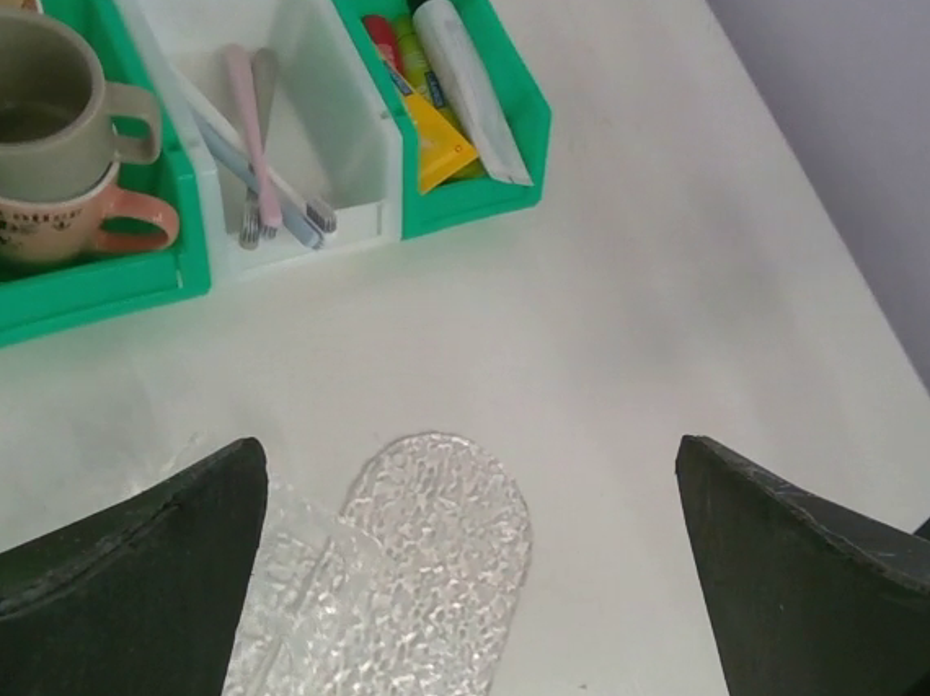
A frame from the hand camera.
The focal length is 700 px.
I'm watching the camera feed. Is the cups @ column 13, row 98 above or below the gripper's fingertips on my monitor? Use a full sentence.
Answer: The cups @ column 13, row 98 appears above the gripper's fingertips in the picture.
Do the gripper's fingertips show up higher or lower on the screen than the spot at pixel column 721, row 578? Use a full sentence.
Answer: In the photo, the gripper's fingertips appear higher than the spot at pixel column 721, row 578.
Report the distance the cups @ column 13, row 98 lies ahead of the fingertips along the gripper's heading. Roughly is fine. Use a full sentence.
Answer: The forward distance from the fingertips along the tool axis to the cups @ column 13, row 98 is 20 cm.
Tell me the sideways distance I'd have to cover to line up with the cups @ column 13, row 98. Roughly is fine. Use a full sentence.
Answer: The horizontal offset in the image from the tool tip to the cups @ column 13, row 98 is 20 cm to the left.
